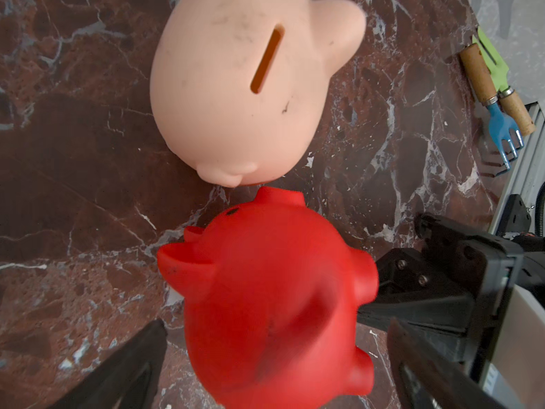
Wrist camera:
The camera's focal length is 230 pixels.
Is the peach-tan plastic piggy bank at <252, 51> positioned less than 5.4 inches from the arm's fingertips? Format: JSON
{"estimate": true}
